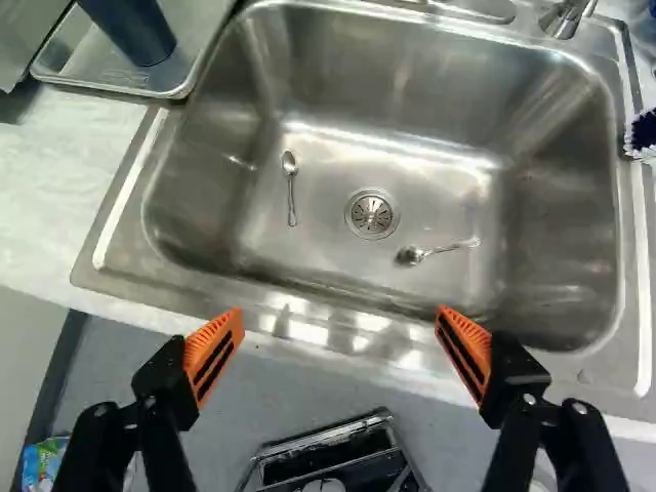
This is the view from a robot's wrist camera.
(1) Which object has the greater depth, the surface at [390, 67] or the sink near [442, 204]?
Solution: sink near [442, 204]
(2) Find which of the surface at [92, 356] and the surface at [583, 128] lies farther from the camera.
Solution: surface at [92, 356]
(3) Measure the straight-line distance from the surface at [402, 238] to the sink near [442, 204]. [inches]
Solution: 4.3
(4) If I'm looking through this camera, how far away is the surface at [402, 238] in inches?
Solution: 19.3
